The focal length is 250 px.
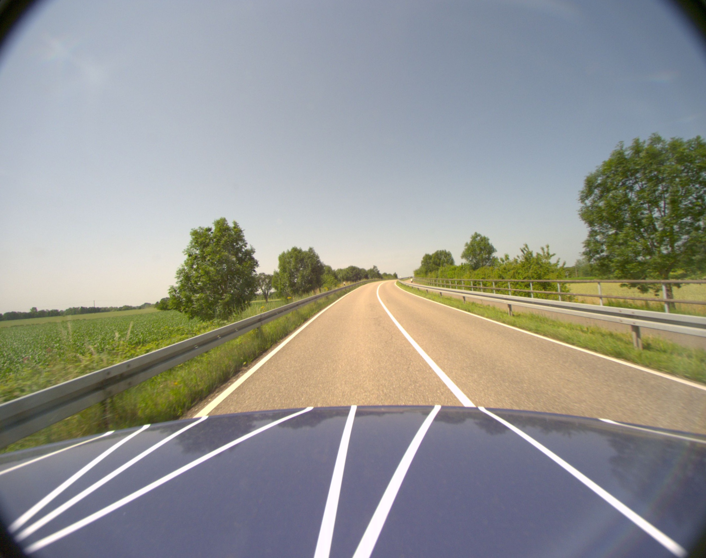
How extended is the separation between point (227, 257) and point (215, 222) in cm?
221

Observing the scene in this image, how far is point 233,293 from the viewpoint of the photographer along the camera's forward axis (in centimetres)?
1261

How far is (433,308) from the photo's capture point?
11928 millimetres

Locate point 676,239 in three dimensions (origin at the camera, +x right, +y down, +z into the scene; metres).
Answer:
(10.35, -1.34, 7.98)

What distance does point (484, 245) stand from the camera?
24.2 metres

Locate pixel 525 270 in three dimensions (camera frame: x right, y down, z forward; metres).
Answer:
(11.14, -0.73, 16.12)

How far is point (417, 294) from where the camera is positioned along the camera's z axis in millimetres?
20768

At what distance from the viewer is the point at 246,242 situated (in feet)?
46.6

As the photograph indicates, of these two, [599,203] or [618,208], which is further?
[618,208]

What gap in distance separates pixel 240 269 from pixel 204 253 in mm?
1669

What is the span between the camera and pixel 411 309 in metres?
11.9

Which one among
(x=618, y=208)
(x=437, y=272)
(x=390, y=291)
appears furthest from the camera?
(x=437, y=272)

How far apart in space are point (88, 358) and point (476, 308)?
2492 centimetres

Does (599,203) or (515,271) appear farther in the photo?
(515,271)

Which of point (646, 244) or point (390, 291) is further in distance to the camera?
point (390, 291)

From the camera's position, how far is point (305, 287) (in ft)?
85.6

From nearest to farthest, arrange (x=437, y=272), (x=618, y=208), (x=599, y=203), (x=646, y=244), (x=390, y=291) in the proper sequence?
(x=646, y=244)
(x=599, y=203)
(x=618, y=208)
(x=390, y=291)
(x=437, y=272)

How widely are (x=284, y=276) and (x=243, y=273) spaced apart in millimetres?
14802

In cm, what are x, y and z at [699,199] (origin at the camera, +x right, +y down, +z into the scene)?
(1141, -271, 820)

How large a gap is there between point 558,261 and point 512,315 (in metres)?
10.5

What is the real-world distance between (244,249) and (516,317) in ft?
44.5

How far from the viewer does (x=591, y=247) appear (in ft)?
33.2

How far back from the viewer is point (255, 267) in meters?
14.0
